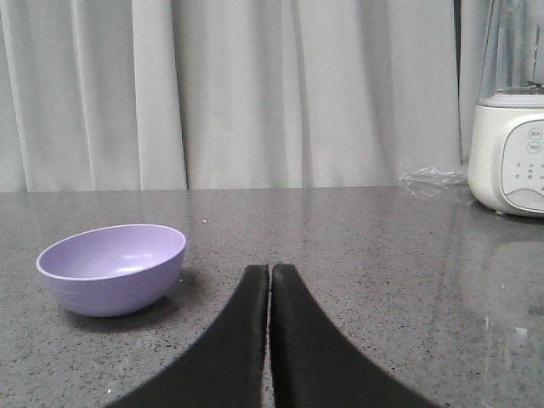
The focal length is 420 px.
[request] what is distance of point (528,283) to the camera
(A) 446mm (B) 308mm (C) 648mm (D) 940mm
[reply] A
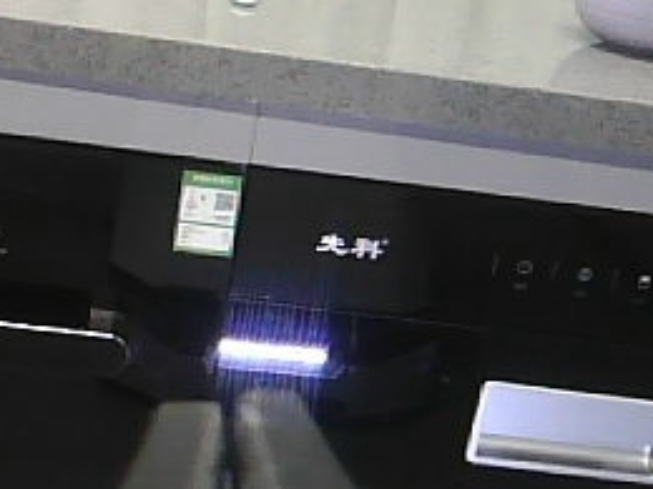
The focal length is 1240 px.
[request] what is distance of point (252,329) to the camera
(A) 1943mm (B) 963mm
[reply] B
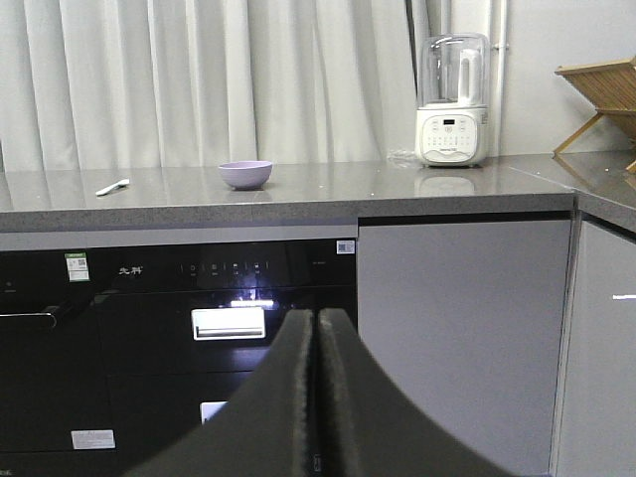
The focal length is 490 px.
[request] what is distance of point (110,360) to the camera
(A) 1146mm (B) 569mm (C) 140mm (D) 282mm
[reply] A
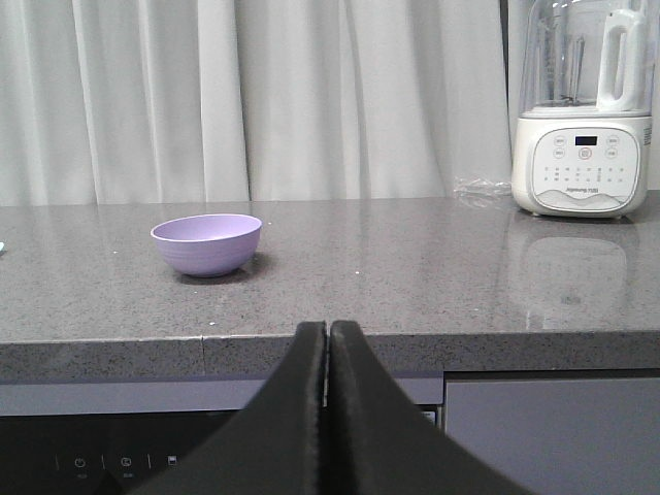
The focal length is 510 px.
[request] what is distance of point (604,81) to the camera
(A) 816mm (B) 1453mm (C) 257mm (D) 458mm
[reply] A
